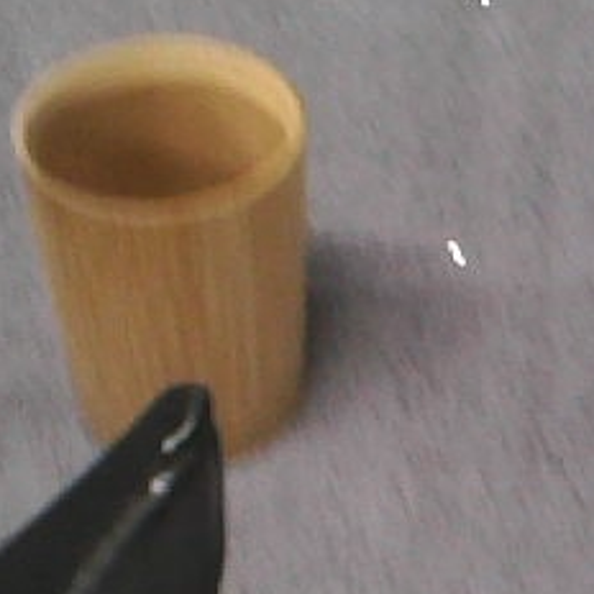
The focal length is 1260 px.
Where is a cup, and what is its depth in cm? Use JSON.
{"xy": [162, 142], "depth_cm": 40.4}
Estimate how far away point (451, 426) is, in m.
0.447
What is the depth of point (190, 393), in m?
0.107
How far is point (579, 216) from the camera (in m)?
0.532
